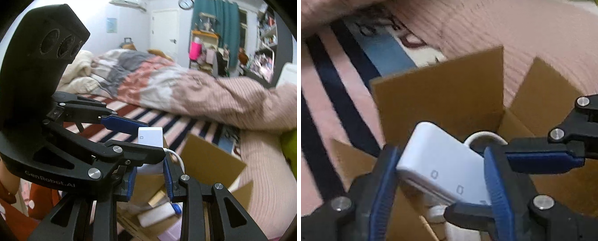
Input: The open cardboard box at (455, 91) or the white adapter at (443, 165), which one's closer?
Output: the white adapter
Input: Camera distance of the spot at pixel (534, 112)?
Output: 251 mm
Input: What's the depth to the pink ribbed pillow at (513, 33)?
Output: 425 mm
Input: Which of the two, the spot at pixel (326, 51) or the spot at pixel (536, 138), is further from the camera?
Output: the spot at pixel (326, 51)
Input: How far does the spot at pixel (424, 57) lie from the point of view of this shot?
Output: 473 mm
